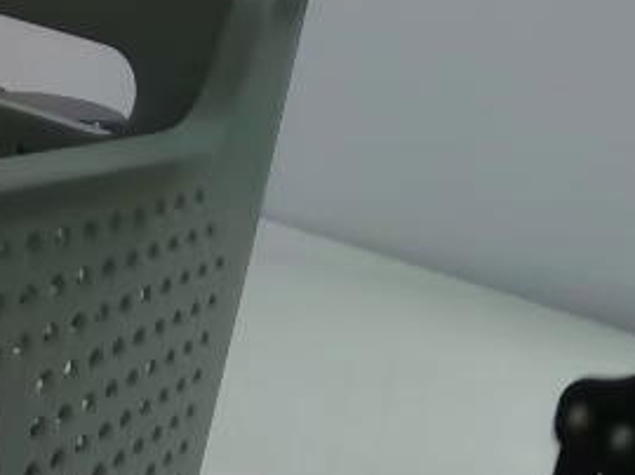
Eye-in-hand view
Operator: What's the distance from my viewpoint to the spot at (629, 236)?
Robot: 86.8cm
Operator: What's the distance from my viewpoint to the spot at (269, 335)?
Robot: 69.8cm
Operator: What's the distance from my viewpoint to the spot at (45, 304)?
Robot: 27.6cm
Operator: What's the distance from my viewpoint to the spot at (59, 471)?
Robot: 30.2cm
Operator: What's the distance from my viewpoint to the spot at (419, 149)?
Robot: 89.6cm
